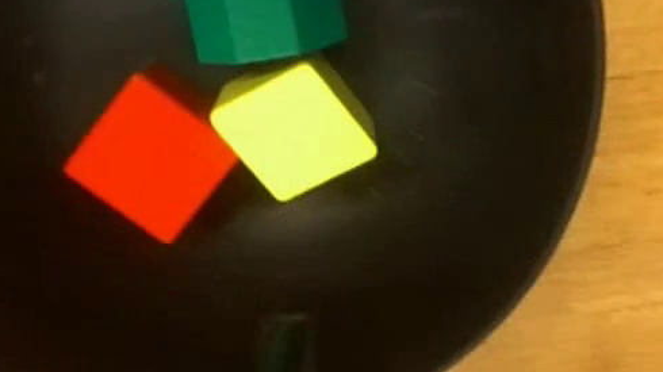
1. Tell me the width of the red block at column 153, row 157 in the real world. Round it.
Around 3 cm.
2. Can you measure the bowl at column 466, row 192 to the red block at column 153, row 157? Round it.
Around 8 cm.
